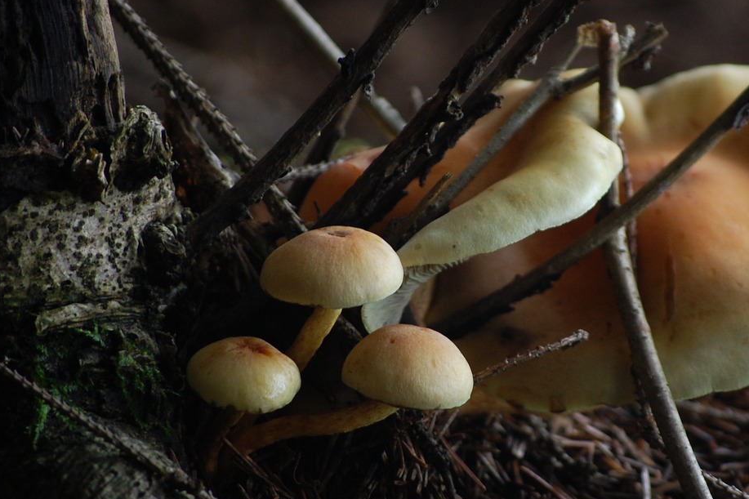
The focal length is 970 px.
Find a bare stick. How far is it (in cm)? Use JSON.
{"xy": [532, 106], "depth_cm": 13.6}
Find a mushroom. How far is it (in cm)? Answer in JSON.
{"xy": [724, 250], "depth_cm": 13.7}
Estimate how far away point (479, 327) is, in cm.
13.5
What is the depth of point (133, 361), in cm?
10.7
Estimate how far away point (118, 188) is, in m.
0.11
